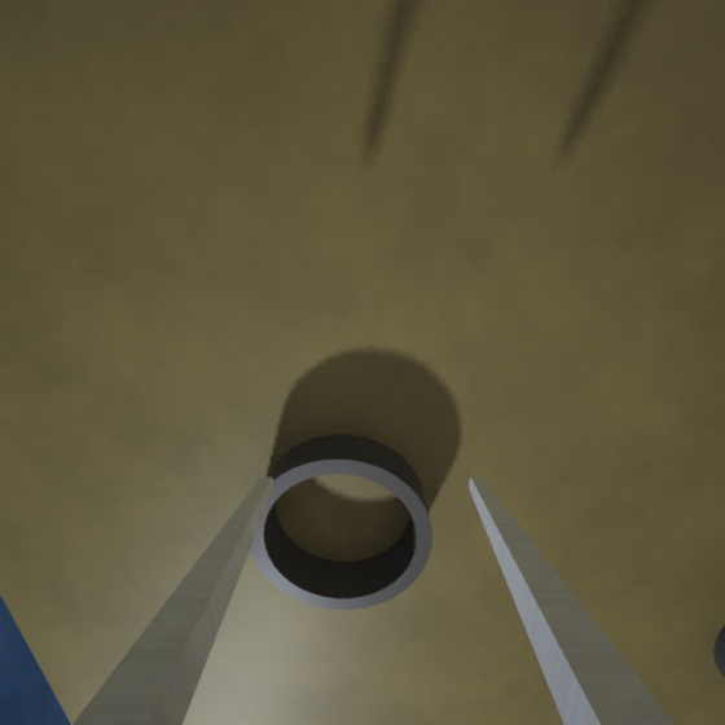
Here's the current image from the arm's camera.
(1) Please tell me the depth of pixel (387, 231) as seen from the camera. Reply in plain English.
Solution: The scene depth at pixel (387, 231) is 16.1 cm.
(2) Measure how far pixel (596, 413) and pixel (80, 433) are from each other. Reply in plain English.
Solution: The Euclidean distance from pixel (596, 413) to pixel (80, 433) measures 26.8 cm.
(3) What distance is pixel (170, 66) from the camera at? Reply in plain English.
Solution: From the lens, pixel (170, 66) is about 14.5 cm away.
